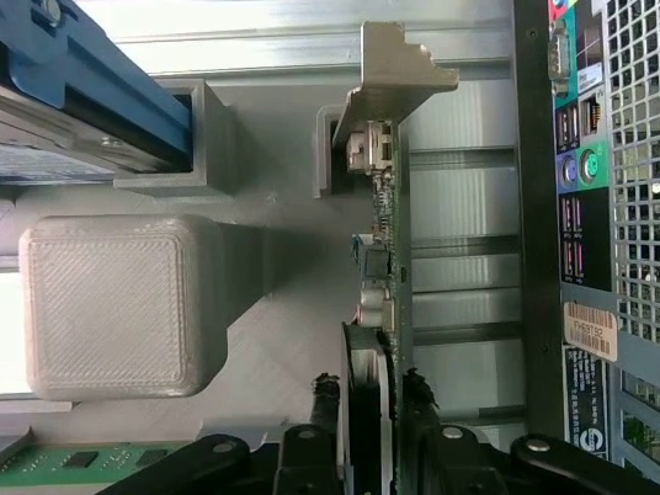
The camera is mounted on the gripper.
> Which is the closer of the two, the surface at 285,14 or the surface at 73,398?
The surface at 73,398.
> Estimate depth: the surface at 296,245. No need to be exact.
0.21 meters.
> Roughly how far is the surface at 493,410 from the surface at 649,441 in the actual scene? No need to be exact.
0.06 meters.
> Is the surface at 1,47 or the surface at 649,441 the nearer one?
The surface at 1,47.
